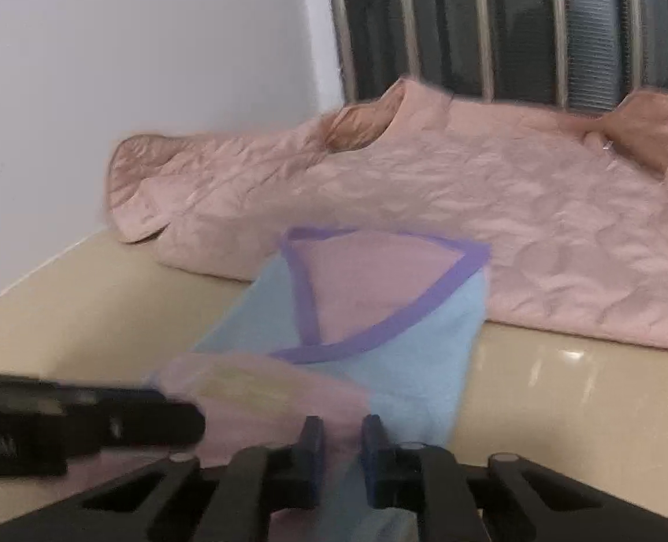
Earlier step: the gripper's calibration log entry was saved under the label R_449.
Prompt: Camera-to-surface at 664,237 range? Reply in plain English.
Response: About 289 millimeters.

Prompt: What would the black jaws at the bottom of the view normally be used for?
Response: Gripping and picking things up

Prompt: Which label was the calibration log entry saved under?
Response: It was saved under the label R_449.

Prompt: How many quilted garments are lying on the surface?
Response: One

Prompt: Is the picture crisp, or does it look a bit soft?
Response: It looks soft and somewhat blurry, especially around the black parts in the foreground.

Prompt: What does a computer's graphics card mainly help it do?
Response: Render images and video

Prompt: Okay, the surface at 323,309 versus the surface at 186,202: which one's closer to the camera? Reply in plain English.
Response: I'd say the surface at 323,309.

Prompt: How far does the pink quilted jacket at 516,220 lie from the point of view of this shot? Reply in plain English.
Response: About 339 millimeters.

